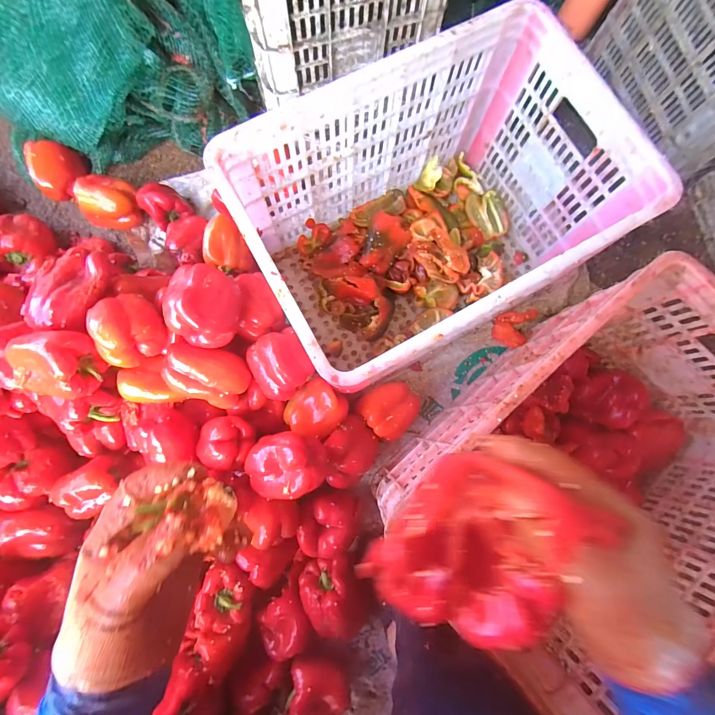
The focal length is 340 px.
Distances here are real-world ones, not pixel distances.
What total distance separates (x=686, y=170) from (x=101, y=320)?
1109 millimetres

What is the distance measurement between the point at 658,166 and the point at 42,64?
984 mm

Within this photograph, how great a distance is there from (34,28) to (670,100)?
3.728ft

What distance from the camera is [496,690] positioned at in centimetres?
26.3

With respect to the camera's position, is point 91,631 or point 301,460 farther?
point 301,460

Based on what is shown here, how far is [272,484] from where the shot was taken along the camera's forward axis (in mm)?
499

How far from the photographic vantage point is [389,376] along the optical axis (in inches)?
26.62

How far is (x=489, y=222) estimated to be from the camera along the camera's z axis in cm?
71.7

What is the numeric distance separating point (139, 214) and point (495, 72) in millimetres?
691

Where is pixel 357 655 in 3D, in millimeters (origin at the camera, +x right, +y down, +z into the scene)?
(-1, 527, 594)

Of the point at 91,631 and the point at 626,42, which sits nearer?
the point at 91,631

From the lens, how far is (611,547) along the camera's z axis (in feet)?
0.636

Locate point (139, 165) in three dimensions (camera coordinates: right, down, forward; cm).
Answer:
(-46.7, -40.9, 73.9)

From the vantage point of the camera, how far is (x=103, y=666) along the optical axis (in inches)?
7.37

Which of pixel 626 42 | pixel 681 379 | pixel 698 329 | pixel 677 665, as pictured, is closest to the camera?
pixel 677 665

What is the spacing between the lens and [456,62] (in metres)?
0.514

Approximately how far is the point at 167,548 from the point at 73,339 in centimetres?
39.1

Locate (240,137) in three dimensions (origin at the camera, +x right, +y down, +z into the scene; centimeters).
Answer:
(-14.9, -27.9, 44.1)

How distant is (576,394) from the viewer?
63.2 centimetres

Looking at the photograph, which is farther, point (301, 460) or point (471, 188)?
point (471, 188)

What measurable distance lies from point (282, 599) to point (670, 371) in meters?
0.728

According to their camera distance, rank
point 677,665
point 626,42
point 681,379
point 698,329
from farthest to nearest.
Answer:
point 626,42 → point 681,379 → point 698,329 → point 677,665

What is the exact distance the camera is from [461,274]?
659mm
